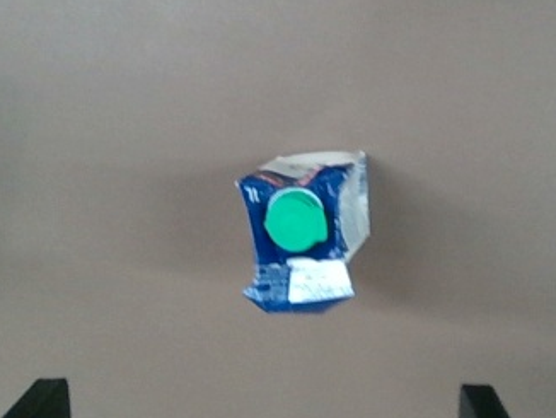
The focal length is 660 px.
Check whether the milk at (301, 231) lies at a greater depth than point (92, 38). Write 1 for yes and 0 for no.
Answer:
0
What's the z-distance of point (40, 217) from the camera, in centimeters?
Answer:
60.2 centimeters
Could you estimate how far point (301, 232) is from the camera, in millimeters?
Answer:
360 millimeters
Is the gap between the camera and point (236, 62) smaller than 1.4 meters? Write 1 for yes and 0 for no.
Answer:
1
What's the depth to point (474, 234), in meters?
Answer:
0.538 meters
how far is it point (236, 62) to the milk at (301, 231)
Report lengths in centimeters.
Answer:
23.9 centimeters
